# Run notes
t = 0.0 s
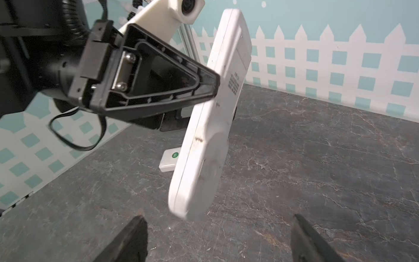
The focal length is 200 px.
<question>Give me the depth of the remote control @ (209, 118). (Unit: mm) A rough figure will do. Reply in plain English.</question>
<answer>In camera coordinates, the remote control @ (209, 118) has a depth of 136 millimeters.</answer>
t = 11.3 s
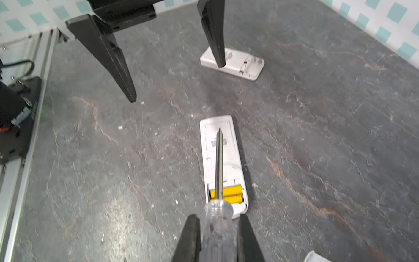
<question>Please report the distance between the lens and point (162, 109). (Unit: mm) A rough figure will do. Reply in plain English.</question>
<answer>The depth of point (162, 109) is 383 millimeters.</answer>
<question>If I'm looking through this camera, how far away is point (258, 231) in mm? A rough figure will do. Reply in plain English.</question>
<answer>The depth of point (258, 231) is 260 millimeters.</answer>
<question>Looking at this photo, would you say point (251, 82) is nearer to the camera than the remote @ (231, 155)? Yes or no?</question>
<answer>No</answer>
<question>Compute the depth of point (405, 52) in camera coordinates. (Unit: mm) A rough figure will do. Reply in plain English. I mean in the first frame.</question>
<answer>Seen from the camera, point (405, 52) lies at a depth of 344 millimeters.</answer>
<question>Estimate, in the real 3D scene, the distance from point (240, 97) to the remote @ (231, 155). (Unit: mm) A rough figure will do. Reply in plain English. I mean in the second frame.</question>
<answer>The straight-line distance between point (240, 97) and the remote @ (231, 155) is 122 millimeters.</answer>
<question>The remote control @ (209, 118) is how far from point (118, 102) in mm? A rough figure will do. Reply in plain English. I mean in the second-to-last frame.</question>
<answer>The segment joining point (118, 102) and the remote control @ (209, 118) has a length of 65 millimeters.</answer>
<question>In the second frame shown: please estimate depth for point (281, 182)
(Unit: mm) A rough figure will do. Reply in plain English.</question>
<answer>Point (281, 182) lies at roughly 285 millimeters from the camera.</answer>
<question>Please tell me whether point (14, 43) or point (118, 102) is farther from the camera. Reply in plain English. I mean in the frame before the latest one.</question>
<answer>Between point (118, 102) and point (14, 43), the one that lies farther from the camera is point (14, 43).</answer>
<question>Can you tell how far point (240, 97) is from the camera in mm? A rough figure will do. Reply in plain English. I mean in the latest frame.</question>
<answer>Point (240, 97) has a depth from the camera of 373 millimeters.</answer>
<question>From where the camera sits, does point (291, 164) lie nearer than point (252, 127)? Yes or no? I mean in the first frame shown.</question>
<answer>Yes</answer>
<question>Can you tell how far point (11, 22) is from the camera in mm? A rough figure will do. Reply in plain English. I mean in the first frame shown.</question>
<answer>Seen from the camera, point (11, 22) lies at a depth of 160 millimeters.</answer>
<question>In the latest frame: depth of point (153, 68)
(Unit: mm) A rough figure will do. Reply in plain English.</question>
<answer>The camera sees point (153, 68) at a depth of 444 millimeters.</answer>
